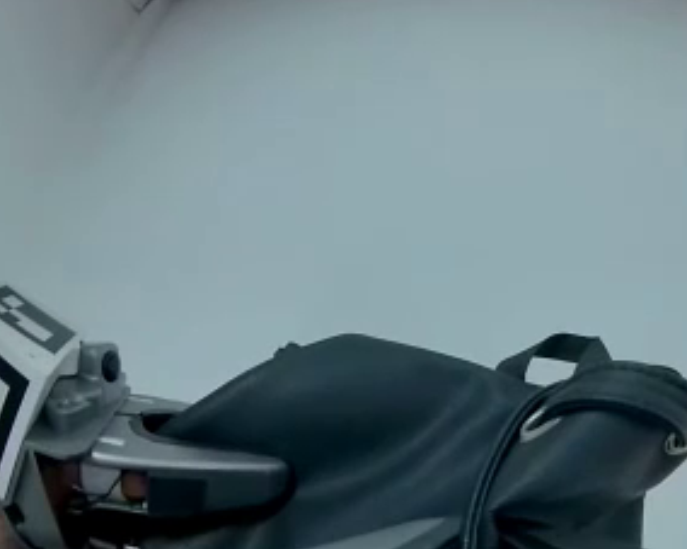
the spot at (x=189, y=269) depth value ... 99.4 cm
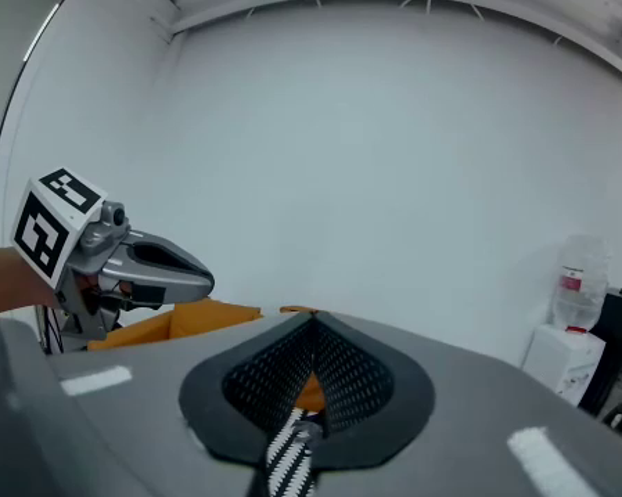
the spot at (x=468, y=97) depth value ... 76.7 cm
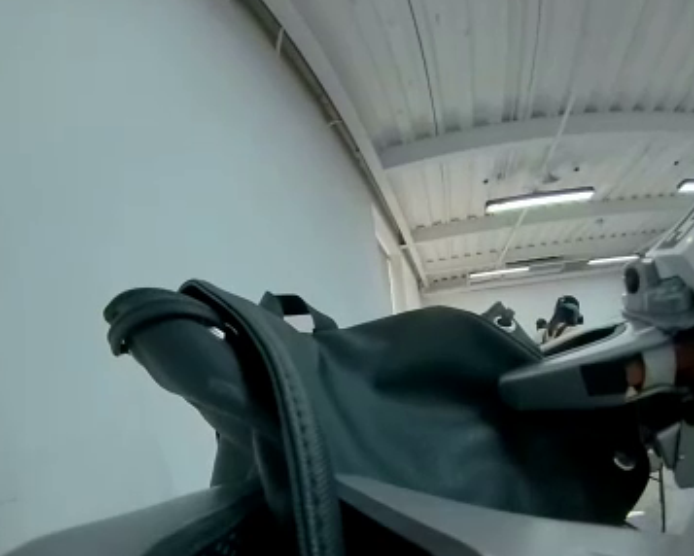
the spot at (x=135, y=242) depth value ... 48.2 cm
